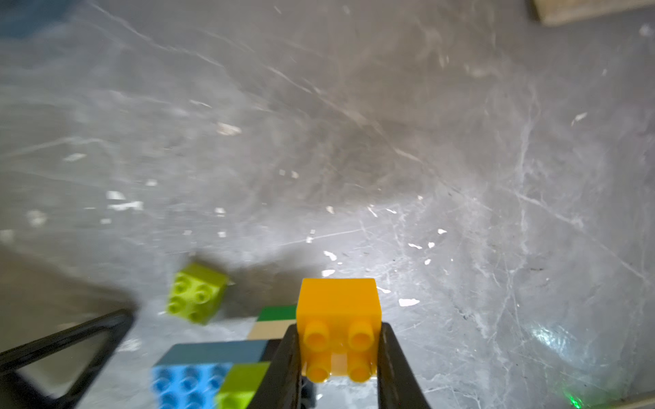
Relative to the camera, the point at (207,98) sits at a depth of 0.17 m.
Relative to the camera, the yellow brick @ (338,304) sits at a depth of 0.09 m.
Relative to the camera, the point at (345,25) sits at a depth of 0.17 m.
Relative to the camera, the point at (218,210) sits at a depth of 0.18 m.
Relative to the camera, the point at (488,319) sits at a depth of 0.20 m.
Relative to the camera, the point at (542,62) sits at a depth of 0.17 m.
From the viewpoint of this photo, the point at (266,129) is 0.17 m away.
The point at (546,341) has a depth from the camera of 0.20 m.
